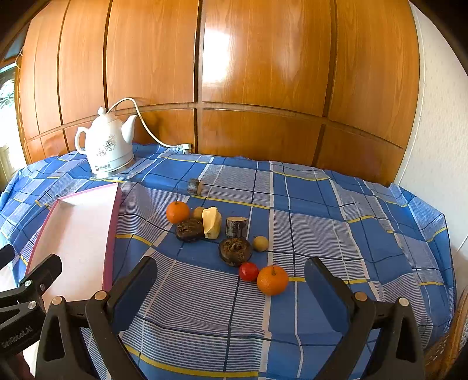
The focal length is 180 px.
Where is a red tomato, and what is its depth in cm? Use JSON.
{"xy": [249, 271], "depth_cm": 21.7}
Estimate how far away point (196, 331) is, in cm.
14.8
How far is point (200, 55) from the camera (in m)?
0.38
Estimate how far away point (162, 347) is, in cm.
12.9
